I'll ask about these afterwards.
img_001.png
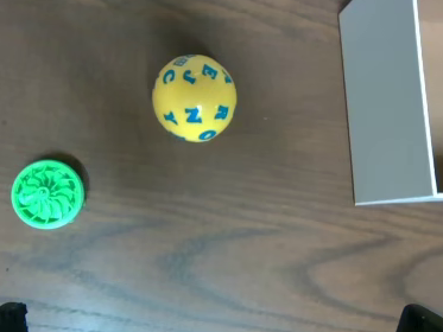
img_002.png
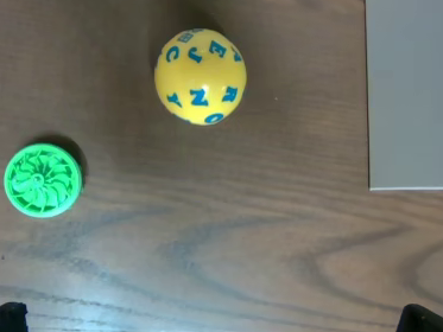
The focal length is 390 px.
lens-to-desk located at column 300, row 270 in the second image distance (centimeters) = 33
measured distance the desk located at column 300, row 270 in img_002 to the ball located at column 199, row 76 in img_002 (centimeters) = 18
